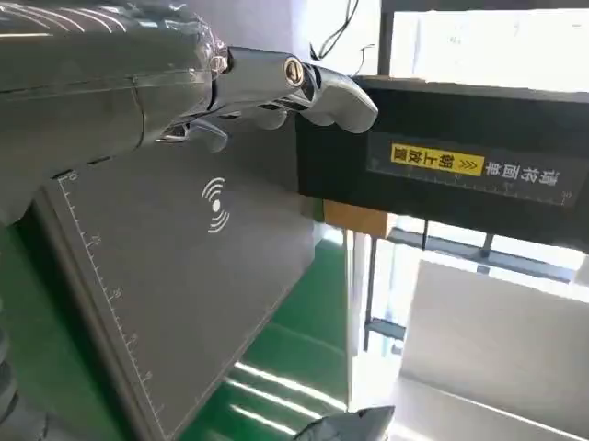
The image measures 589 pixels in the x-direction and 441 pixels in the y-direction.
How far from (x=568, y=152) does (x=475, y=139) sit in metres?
0.073

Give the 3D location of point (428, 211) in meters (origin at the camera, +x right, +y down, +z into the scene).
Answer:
(0.144, -0.009, 0.433)

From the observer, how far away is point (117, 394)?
0.981 feet

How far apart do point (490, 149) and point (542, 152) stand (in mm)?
40

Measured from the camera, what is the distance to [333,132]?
444 mm

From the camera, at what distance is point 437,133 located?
1.271 feet

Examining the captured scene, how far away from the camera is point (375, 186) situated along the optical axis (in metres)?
0.450

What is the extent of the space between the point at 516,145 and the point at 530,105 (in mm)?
36

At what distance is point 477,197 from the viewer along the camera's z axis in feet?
1.306

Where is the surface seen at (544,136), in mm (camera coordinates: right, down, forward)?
(213, -72, 343)

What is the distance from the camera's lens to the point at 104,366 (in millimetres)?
282

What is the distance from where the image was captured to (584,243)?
36.9cm

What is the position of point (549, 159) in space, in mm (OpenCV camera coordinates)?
(221, -53, 349)

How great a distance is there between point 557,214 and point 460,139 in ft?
0.362

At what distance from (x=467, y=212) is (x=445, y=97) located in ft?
0.394

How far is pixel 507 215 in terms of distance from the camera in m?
0.392

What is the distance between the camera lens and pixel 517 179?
1.215ft
